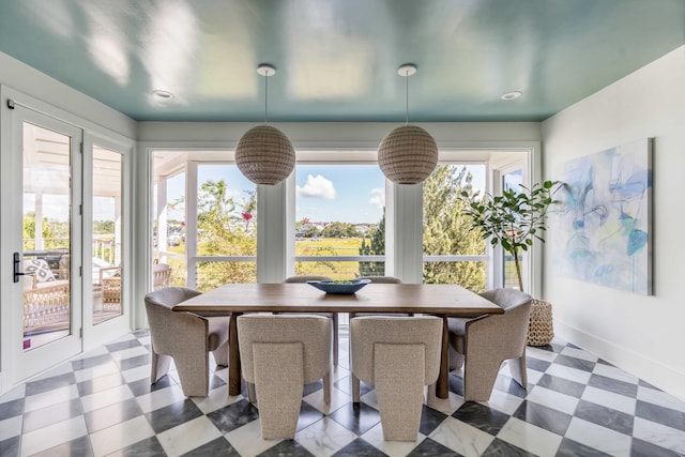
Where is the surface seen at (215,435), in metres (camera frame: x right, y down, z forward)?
(-0.75, 1.23, 1.92)

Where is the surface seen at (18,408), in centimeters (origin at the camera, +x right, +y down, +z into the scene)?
(-220, 122, 220)

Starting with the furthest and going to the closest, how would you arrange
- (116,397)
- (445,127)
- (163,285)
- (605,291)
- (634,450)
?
(163,285) → (445,127) → (605,291) → (116,397) → (634,450)

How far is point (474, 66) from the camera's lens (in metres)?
2.59

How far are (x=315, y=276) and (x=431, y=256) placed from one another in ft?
5.85

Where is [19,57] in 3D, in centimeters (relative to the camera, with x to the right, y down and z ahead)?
(-246, -131, 247)

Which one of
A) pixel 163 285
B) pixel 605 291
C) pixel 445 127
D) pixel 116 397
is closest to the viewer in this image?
pixel 116 397

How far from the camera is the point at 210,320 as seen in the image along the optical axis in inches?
104

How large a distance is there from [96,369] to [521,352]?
3.48 meters

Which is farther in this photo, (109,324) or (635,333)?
(109,324)

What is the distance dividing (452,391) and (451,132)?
9.44ft

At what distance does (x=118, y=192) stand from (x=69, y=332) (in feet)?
5.05

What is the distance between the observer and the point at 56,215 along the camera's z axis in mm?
2930

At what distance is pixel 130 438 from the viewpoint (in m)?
1.89

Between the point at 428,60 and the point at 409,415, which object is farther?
the point at 428,60

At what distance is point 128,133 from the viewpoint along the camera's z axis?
3.80 m

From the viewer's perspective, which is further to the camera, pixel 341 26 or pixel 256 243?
pixel 256 243

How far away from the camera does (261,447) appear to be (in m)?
1.81

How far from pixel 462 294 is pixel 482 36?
1851 millimetres

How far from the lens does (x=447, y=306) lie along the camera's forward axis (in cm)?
217

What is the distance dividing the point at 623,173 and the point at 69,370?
5042 millimetres

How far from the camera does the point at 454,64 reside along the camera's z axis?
100 inches

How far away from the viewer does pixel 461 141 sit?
155 inches
